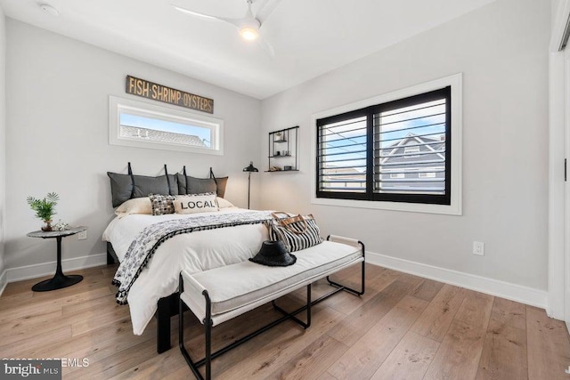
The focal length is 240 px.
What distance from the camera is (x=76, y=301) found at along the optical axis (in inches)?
81.4

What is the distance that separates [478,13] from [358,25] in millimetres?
1094

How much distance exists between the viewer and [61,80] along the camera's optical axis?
8.91 feet

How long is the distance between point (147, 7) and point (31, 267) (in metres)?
2.95

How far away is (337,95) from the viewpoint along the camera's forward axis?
11.2 ft

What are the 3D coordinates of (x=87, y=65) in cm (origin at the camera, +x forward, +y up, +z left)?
(288, 151, 238)

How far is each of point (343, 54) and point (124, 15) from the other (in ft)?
8.06

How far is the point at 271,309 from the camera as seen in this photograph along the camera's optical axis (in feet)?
6.42

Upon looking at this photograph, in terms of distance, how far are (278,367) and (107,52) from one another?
12.8 ft

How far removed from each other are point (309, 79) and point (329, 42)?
0.99 metres

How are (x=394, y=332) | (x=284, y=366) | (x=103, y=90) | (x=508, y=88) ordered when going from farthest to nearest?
1. (x=103, y=90)
2. (x=508, y=88)
3. (x=394, y=332)
4. (x=284, y=366)

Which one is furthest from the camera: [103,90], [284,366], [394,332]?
[103,90]

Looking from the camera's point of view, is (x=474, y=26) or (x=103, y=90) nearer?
(x=474, y=26)

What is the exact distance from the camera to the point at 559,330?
1.66m

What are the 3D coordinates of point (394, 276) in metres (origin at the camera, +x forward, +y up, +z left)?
(2.64, -0.96, -1.22)

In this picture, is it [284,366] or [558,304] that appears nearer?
[284,366]

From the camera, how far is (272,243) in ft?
5.83

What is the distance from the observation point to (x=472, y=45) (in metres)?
2.30

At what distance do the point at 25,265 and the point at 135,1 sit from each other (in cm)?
292

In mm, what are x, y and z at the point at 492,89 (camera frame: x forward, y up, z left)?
(2197, 928, -1910)

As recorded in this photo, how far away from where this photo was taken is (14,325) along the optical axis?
5.57 ft

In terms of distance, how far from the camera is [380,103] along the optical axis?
2.96 meters

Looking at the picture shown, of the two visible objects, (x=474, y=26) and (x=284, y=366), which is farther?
(x=474, y=26)
